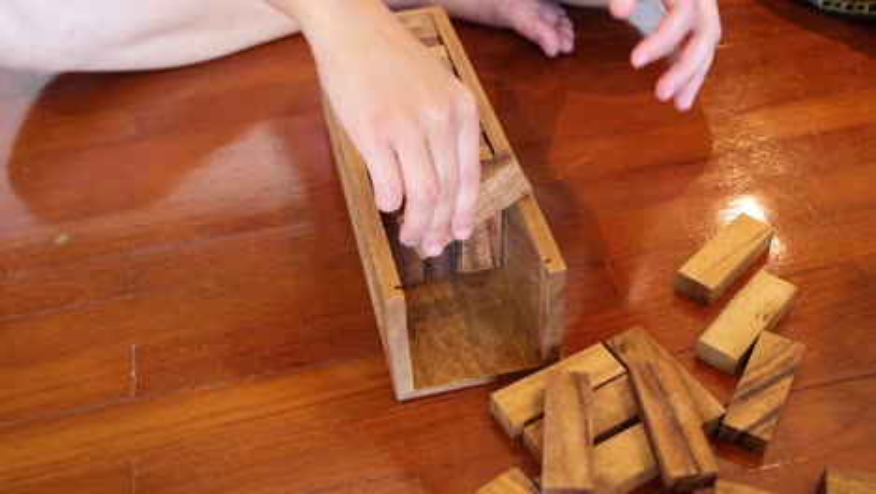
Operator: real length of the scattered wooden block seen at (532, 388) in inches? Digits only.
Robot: 2.8
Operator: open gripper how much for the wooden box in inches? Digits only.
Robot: 4.3
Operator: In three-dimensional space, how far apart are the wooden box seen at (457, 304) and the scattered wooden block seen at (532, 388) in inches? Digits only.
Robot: 3.5
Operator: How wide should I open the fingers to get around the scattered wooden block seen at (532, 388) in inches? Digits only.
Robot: 0.9
